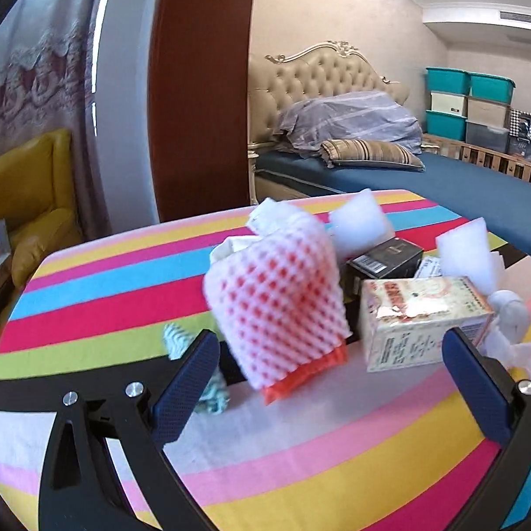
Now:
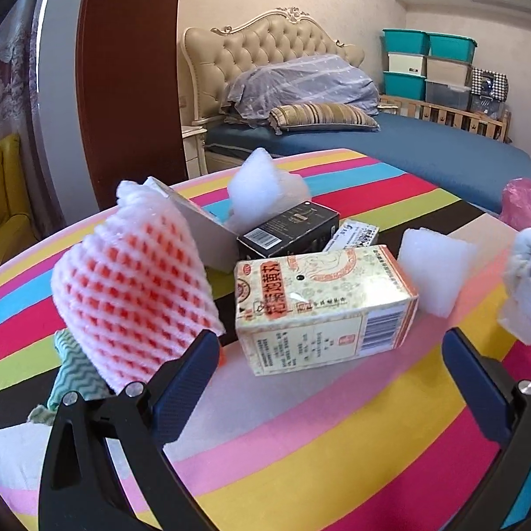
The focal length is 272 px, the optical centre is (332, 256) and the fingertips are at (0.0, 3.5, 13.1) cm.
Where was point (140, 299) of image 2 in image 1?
[292, 303]
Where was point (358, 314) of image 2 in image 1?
[458, 322]
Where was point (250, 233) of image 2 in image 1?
[358, 258]
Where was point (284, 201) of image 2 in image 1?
[382, 236]
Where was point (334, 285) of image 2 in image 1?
[440, 301]
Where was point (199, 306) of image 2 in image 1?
[335, 311]
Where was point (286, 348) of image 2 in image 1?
[403, 346]
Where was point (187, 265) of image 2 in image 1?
[333, 279]
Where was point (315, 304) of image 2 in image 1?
[430, 313]
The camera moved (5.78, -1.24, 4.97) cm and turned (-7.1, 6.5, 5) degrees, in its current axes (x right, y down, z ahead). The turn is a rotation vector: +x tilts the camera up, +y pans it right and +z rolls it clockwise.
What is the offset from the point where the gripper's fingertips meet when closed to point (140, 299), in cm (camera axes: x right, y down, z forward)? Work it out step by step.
Match in image 1: (292, 303)
Lens distortion: too large to triangulate
Estimated depth ≈ 10.8 cm
Right of the camera ≈ -9.5 cm
Down from the camera ≈ 2.1 cm
Offset = (right, down, depth) − fingertips = (-9.5, 2.1, 10.8) − (0.0, 3.5, 13.1) = (-9.5, -1.4, -2.3) cm
Between the fingers? no
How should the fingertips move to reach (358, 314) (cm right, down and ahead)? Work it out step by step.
Match in image 1: (458, 322)
Lens distortion: too large to triangulate
Estimated depth ≈ 13.8 cm
Right of the camera = (x − centre x) × depth ÷ focal length = (358 − 332) × 13.8 ÷ 272 = 1.3 cm
Down from the camera = (y − centre y) × depth ÷ focal length = (314 − 256) × 13.8 ÷ 272 = 2.9 cm
Offset = (right, down, depth) − fingertips = (1.3, 2.9, 13.8) − (0.0, 3.5, 13.1) = (1.3, -0.6, 0.7) cm
Between the fingers? maybe
